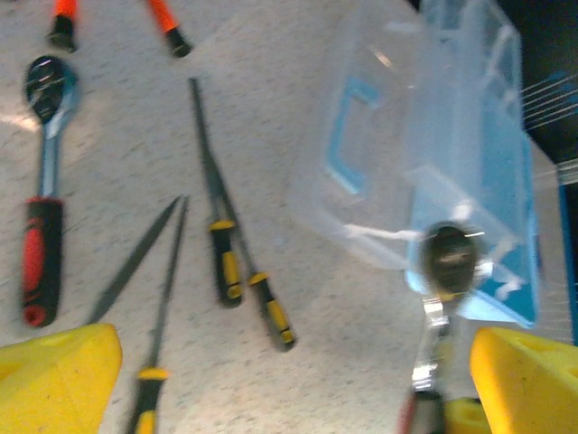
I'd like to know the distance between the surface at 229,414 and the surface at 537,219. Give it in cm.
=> 65.1 centimetres
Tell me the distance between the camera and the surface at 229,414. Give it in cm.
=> 23.6 centimetres
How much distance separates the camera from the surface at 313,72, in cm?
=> 35.5 centimetres
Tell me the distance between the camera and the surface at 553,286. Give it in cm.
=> 61.6 centimetres
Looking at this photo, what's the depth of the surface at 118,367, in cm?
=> 9.5 centimetres
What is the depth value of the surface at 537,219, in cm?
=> 63.7 centimetres
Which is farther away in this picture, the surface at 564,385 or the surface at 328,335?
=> the surface at 328,335
